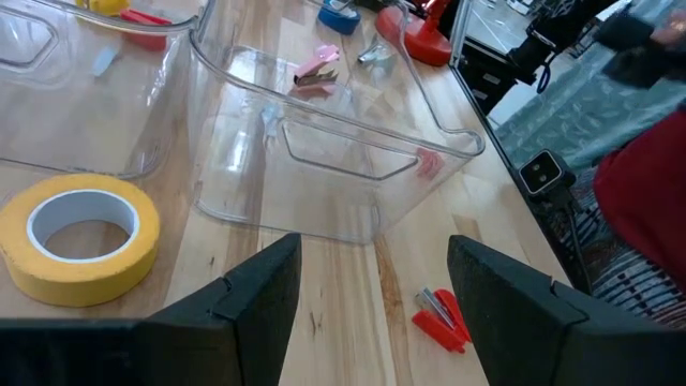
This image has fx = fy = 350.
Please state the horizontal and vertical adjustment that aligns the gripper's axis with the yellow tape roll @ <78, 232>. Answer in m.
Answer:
0.156 to the left / 0.027 down
